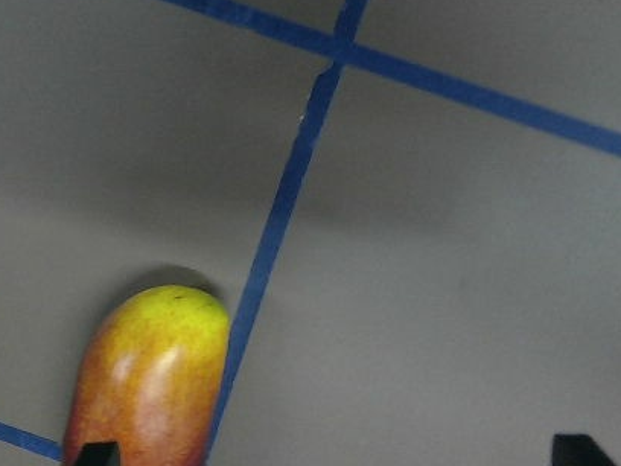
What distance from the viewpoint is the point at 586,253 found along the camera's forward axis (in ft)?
0.970

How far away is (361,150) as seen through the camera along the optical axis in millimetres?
287

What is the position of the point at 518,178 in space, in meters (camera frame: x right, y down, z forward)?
(0.084, -0.022, 0.289)

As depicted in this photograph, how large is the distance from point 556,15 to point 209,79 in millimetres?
137

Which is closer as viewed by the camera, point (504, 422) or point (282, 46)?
point (282, 46)

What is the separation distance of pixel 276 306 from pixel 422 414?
3.18 inches

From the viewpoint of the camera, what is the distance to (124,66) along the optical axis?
11.07 inches

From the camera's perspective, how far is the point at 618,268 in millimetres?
297

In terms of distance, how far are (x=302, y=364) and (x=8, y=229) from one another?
0.141 metres

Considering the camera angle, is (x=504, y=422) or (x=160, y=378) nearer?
(x=160, y=378)

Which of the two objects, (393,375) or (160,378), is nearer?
(160,378)

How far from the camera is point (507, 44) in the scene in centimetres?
27.4

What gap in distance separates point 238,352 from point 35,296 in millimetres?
93

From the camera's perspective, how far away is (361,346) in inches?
12.22

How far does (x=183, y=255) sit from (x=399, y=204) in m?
0.094

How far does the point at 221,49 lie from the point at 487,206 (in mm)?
125

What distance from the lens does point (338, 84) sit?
280mm

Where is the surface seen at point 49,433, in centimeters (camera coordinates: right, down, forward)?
(-12.1, 9.2, 32.5)

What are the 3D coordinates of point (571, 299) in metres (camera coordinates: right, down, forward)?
(0.108, 0.027, 0.301)

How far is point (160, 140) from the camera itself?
28.8 centimetres

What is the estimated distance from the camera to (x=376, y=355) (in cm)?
31.1
